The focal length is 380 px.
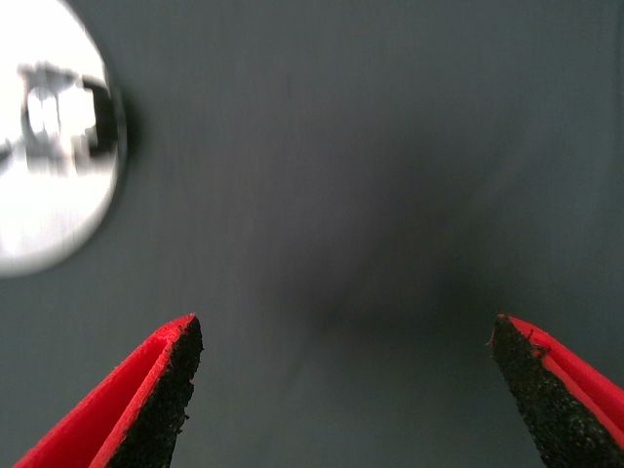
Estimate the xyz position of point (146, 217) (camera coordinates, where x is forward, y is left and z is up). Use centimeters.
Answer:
(18.1, 8.2, 1.1)

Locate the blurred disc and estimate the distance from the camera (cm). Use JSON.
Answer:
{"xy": [49, 146], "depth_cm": 16.5}

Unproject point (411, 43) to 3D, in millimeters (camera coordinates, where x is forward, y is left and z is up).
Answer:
(162, -42, 86)

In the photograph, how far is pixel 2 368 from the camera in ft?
0.668

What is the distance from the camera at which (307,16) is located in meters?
0.159

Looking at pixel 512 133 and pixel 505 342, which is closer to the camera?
pixel 505 342

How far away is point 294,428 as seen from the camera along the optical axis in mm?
213

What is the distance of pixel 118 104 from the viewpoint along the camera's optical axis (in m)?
0.167

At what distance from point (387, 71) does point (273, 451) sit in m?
0.212

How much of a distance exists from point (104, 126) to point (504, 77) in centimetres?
17.8

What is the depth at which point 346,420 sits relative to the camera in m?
0.211

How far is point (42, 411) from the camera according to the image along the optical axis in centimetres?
21.0

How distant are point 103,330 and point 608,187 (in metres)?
0.263

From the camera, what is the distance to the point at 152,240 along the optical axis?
18.4cm

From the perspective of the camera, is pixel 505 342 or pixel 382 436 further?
pixel 382 436

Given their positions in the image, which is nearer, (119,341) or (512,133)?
(512,133)

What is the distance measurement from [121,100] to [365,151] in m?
0.112

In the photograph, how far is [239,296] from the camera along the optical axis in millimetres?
192
